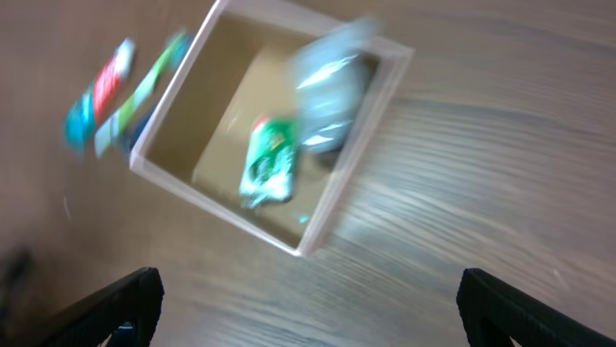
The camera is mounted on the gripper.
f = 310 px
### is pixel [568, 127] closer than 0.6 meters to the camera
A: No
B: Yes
B

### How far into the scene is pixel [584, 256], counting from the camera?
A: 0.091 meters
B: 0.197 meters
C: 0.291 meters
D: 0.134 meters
C

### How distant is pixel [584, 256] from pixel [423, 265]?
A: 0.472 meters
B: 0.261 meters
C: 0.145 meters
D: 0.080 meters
C

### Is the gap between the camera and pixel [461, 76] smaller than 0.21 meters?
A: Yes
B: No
B

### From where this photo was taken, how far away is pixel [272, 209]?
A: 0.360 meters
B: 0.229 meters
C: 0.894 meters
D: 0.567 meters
A

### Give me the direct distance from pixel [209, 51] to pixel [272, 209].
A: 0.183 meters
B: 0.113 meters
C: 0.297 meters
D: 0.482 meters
A

